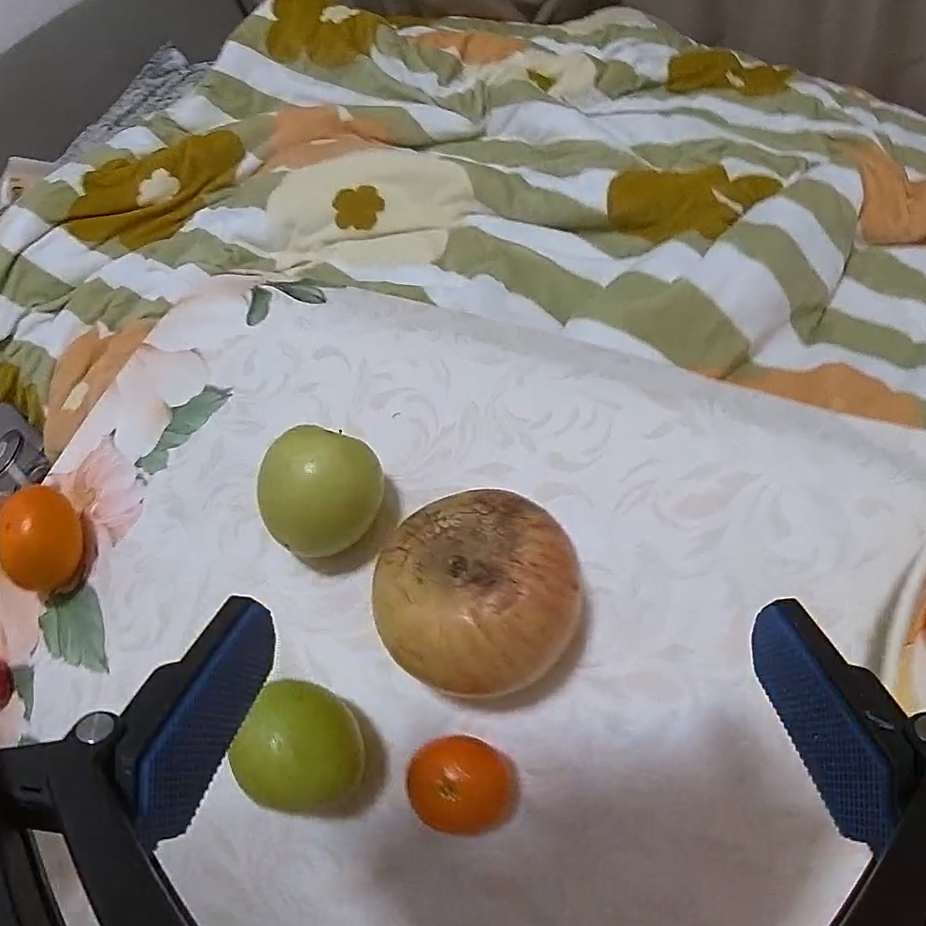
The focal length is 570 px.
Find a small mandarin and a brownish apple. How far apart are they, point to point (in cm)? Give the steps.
Small mandarin: at (462, 783), depth ≈ 16.5 cm
Brownish apple: at (477, 591), depth ≈ 16.8 cm
Gap across the image ≈ 6.7 cm
Depth gap = 16.8 − 16.5 = 0.3 cm
Total distance = √(gap across the image² + depth gap²) = √(6.7² + 0.3²) = 6.7 cm
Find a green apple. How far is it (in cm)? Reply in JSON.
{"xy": [295, 746], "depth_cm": 16.0}
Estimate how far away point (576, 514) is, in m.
0.244
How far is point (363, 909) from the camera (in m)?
0.162
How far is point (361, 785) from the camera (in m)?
0.191
